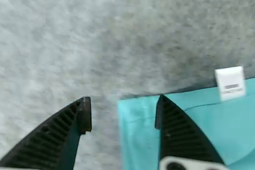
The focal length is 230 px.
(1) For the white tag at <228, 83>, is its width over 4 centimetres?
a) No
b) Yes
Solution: a) No
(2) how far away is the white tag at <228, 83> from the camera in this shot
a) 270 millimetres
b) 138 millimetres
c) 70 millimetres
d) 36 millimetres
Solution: b) 138 millimetres
